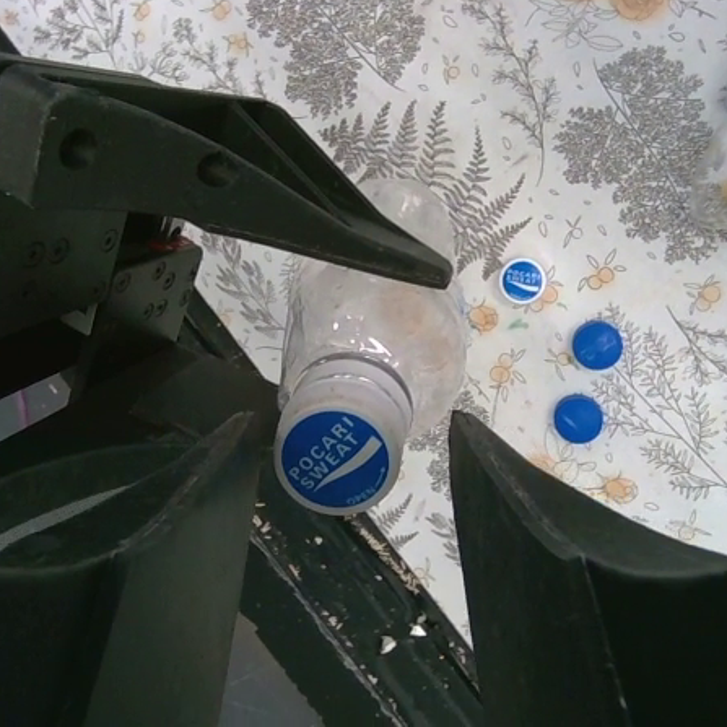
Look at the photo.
Which lateral side of the fingertips, as seen in the photo, is the blue cap seen at (578,413) on? Answer: Right.
Which direction, right or left, gets the bottle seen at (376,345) over to the blue cap seen at (578,413)? Answer: Right.
When the bottle is the comparison point, does the blue cap seen at (578,413) sit farther from the camera or closer to it? Answer: Farther.
